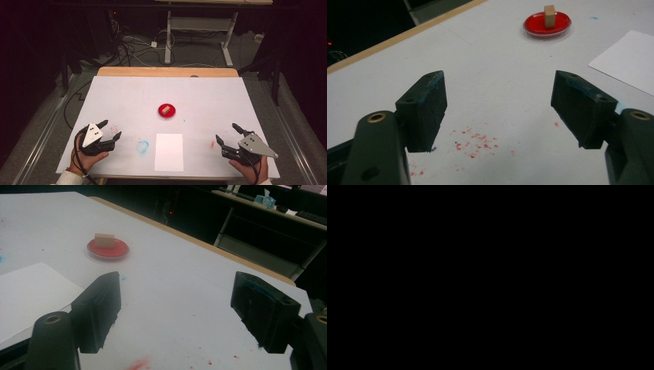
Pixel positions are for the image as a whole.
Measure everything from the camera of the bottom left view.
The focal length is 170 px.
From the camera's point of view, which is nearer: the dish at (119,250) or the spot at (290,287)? the dish at (119,250)
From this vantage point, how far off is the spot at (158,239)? roughly 44.7 cm
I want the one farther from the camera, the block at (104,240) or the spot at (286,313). the block at (104,240)
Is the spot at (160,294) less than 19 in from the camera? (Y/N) Y
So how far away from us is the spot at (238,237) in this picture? roughly 161.8 cm
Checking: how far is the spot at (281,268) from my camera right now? roughly 151.5 cm
